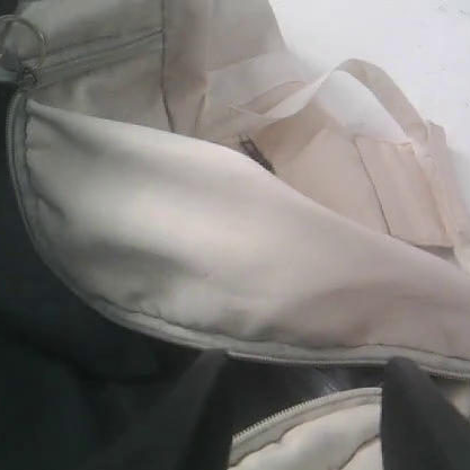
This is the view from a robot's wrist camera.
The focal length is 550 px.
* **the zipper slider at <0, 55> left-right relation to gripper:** Left
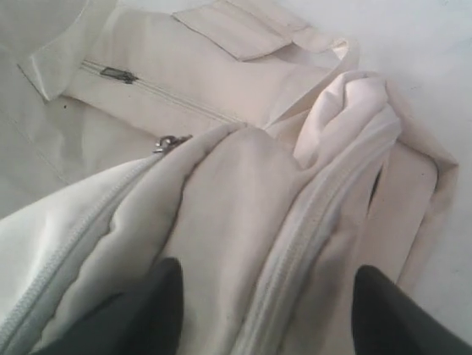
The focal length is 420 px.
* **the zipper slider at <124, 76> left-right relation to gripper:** Left
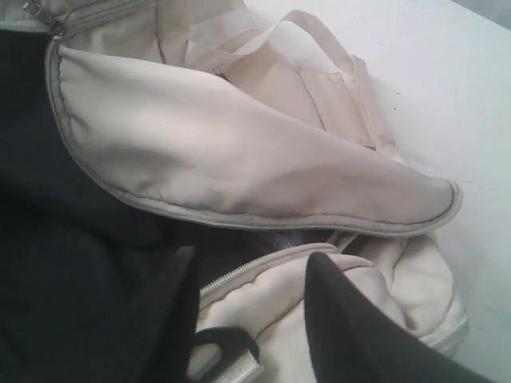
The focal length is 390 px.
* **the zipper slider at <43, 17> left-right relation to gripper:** Left
